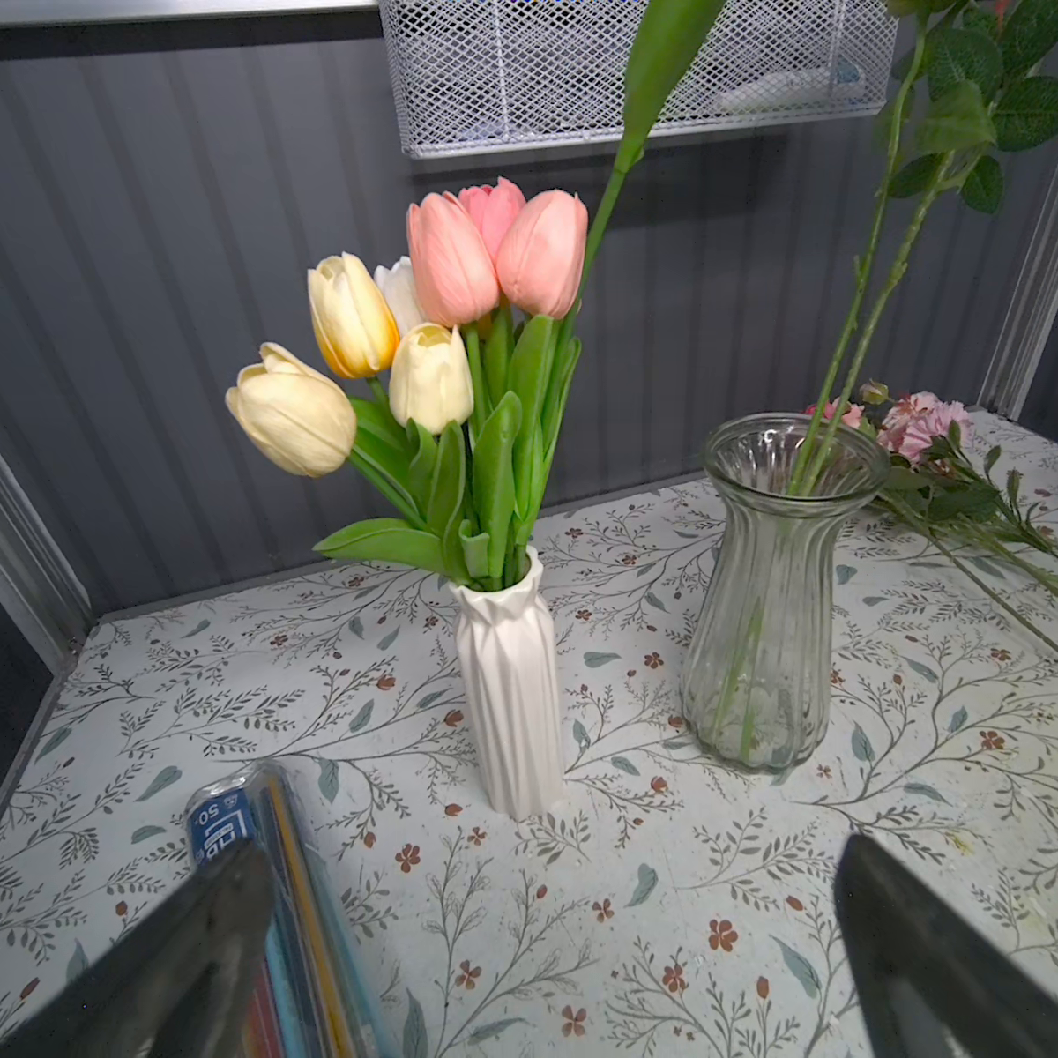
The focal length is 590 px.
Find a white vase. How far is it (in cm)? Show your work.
Location: (508, 651)
Edges: (466, 693), (556, 678)
Apparent size = √((556 − 466)² + (693 − 678)²) = 91 px
Real size ≈ 5.2 cm
Distance = focal length × real size ÷ apparent size = 590 × 5.2 ÷ 91 = 33.7 cm
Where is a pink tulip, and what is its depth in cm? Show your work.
Location: (538, 262)
Edges: (501, 245), (583, 258)
Apparent size = √((583 − 501)² + (258 − 245)²) = 83 px
Real size ≈ 3.2 cm
Distance = focal length × real size ÷ apparent size = 590 × 3.2 ÷ 83 = 22.7 cm
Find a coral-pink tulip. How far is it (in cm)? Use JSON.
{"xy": [490, 204], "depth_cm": 23.8}
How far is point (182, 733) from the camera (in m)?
0.481
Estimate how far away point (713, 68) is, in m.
0.463
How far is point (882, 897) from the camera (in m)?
0.082
